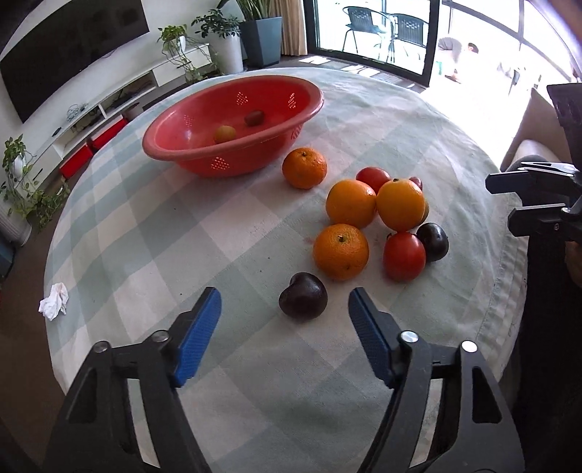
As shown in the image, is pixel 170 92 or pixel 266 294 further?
pixel 170 92

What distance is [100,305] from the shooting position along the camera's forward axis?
15.5 cm

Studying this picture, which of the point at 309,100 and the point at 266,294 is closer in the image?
the point at 266,294

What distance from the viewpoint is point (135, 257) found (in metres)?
0.18

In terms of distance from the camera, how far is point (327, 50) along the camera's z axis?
209.3 centimetres

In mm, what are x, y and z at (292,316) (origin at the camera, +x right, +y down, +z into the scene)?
(5, 51, 131)

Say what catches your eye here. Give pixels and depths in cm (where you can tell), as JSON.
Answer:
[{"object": "crumpled white tissue", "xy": [55, 301]}, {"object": "red colander bowl", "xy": [255, 160], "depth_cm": 18.4}, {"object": "lone orange", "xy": [305, 167], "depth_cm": 18.3}, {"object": "dark plum", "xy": [433, 242], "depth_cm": 13.9}]

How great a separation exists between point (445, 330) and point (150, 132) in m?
0.34

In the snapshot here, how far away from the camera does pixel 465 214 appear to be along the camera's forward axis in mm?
170

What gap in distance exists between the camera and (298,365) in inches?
4.91

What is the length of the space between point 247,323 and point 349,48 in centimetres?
308.2

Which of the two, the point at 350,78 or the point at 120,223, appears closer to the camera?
the point at 120,223

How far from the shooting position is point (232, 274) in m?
0.16

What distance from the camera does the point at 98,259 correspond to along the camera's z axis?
183mm

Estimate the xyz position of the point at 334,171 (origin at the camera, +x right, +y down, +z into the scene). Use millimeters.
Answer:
(50, -61, 212)

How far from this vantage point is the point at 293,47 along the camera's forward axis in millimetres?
2105

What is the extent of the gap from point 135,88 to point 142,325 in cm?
248.4

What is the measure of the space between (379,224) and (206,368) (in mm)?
173
